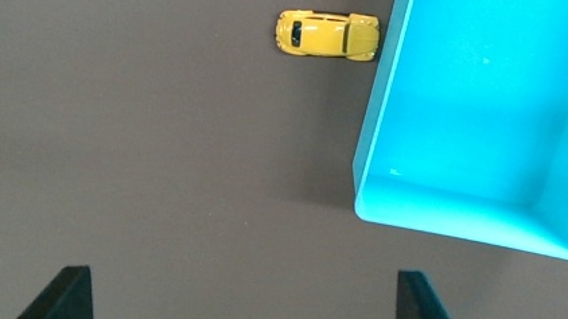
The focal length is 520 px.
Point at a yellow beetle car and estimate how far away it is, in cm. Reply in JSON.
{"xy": [311, 32], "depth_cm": 52.4}
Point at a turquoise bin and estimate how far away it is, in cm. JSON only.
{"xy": [541, 6], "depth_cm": 54.8}
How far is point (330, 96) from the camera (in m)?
0.568
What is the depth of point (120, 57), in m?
0.556
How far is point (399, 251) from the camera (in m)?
0.607
